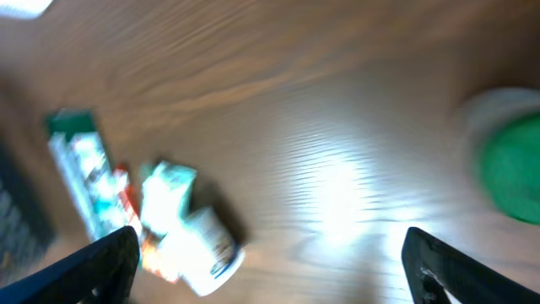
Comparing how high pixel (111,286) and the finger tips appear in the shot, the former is lower.
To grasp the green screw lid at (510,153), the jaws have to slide right.
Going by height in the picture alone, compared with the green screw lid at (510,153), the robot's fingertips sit lower.
